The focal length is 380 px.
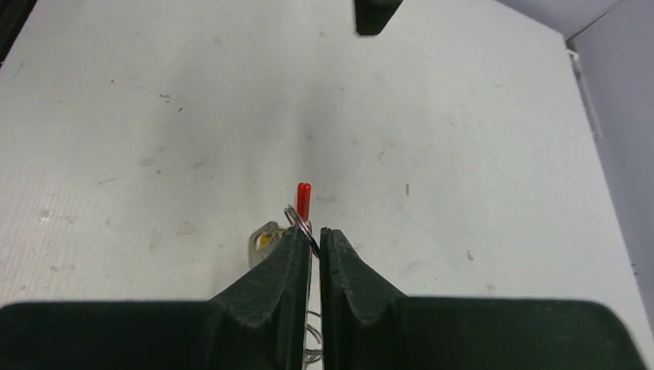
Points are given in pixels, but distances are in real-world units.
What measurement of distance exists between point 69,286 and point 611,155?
0.718 meters

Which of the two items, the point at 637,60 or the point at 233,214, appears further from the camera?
the point at 637,60

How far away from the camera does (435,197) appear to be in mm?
397

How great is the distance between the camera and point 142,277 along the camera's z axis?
25.2 centimetres

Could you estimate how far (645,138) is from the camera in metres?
0.572

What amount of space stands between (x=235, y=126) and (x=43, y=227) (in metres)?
0.156

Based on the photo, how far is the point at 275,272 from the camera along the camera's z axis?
0.313ft

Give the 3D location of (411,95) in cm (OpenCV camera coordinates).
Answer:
(9.8, -10.4, 44.6)

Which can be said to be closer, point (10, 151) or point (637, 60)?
point (10, 151)

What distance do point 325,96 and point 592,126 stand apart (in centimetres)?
48.5

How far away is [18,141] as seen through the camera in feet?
0.828

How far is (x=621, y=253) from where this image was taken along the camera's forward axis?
50.3 cm

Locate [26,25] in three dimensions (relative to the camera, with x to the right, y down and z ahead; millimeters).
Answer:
(-229, -122, 286)

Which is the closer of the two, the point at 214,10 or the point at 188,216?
the point at 188,216

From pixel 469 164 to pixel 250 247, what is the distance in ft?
0.917

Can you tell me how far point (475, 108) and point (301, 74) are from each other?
23.9cm

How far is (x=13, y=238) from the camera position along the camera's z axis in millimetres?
230

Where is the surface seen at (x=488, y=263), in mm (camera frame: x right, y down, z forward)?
(166, 81, 394)

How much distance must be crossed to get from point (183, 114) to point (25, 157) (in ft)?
0.365

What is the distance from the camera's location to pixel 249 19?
1.265 feet

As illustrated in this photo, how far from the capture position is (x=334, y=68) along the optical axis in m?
0.410

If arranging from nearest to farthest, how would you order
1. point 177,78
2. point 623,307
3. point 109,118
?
point 109,118 < point 177,78 < point 623,307

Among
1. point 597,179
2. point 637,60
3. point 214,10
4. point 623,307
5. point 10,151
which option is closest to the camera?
point 10,151
